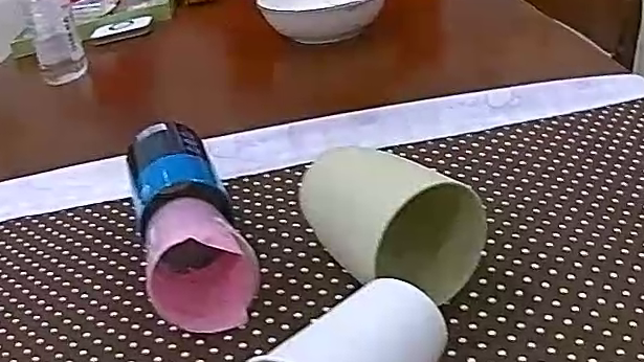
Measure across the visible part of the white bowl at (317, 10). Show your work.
Real size: about 14.6 cm
Edges: (265, 18), (383, 0)
Apparent size = sqrt((383 - 265)^2 + (18 - 0)^2) = 119 px
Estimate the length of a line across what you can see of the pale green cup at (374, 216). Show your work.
Real size: about 11.9 cm
Edges: (300, 186), (479, 260)
Apparent size = sqrt((479 - 300)^2 + (260 - 186)^2) = 194 px
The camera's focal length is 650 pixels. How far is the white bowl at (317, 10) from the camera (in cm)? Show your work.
Depth = focal length * real size / apparent size = 650 * 14.6 / 119 = 79.7 cm
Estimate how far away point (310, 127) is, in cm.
58.4
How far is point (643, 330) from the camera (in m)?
0.33
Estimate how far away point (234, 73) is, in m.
0.74
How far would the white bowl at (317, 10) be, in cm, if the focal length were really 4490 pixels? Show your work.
Depth = focal length * real size / apparent size = 4490 * 14.6 / 119 = 550.9 cm
